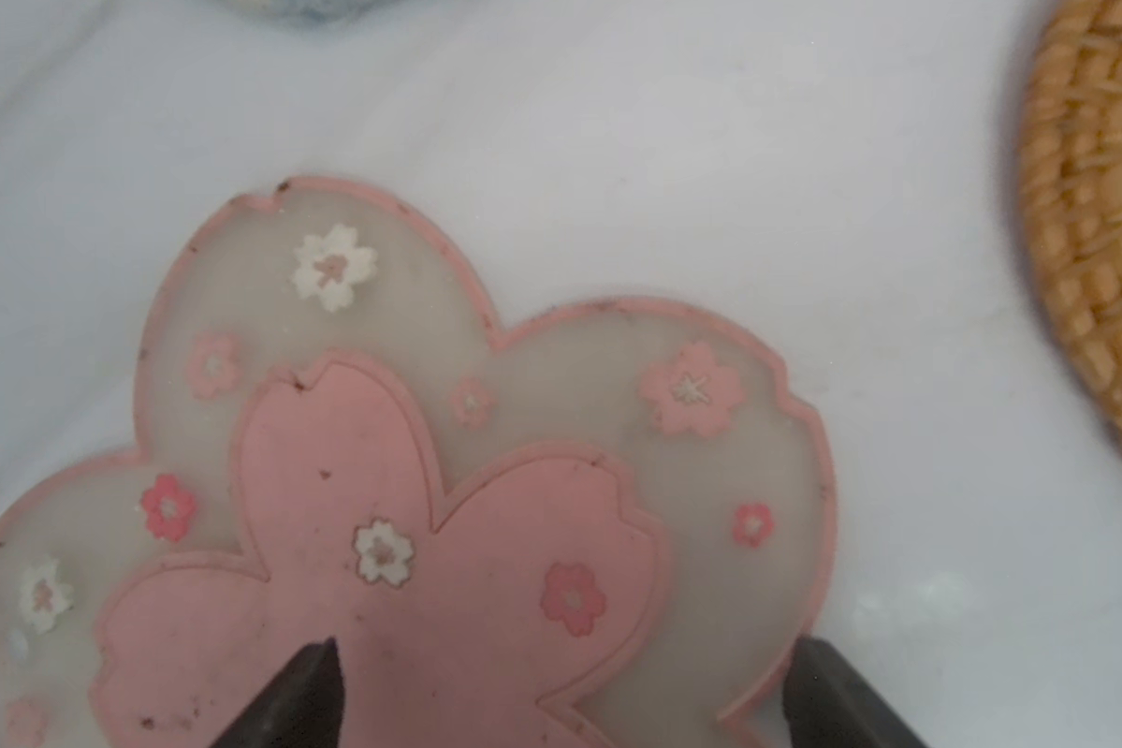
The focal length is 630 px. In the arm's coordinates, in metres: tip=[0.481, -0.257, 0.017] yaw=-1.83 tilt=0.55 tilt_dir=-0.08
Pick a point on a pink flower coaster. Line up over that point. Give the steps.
Pink flower coaster: pixel (539, 508)
Going straight down, the gripper lands at: (568, 672)
Error right in the picture ≈ -0.004 m
Error up in the picture ≈ 0.024 m
Picture right, in the arm's axes = (cos(yaw), sin(yaw)) = (cos(-1.83), sin(-1.83)) = (-0.256, -0.967)
Picture up, in the arm's axes = (-sin(yaw), cos(yaw)) = (0.967, -0.256)
Move = error right × picture right + error up × picture up = -0.004 × (-0.256, -0.967) + 0.024 × (0.967, -0.256) = (0.024, -0.002) m
Goal = tip + move = (0.481, -0.257) + (0.024, -0.002) = (0.505, -0.259) m
Distance to move = √(0.024² + (-0.002)²) = 0.024 m
Lined up before the move (within 0.02 m)? 0.024 ≥ 0.02, so no
